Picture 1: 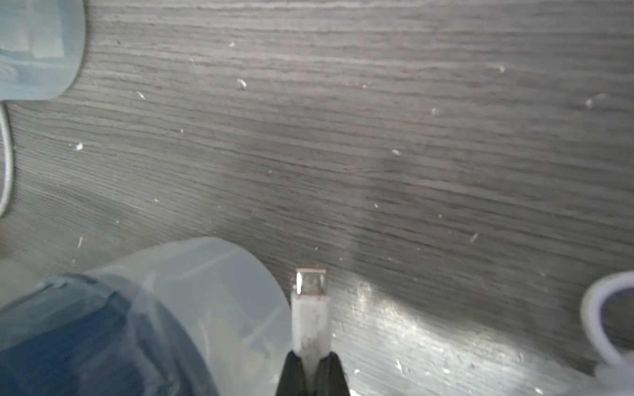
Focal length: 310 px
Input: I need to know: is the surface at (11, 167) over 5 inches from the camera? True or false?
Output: True
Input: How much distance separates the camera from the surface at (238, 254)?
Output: ~5.5 inches
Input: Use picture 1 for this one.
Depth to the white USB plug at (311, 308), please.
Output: ~3.2 inches
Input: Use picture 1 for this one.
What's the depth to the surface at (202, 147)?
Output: ~5.6 inches
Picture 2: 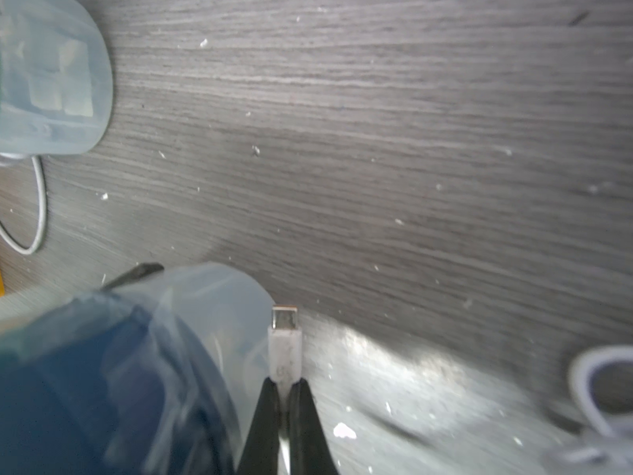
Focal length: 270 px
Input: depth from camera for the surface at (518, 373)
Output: ~3.9 inches
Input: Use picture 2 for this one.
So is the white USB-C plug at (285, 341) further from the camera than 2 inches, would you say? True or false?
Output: True
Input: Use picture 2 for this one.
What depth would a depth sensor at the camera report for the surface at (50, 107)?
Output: ~4.6 inches
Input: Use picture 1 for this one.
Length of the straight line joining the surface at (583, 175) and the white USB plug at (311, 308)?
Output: ~3.3 inches
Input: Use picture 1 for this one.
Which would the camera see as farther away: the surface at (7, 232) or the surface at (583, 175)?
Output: The surface at (7, 232)
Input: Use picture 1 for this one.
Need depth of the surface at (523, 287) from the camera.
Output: ~3.8 inches
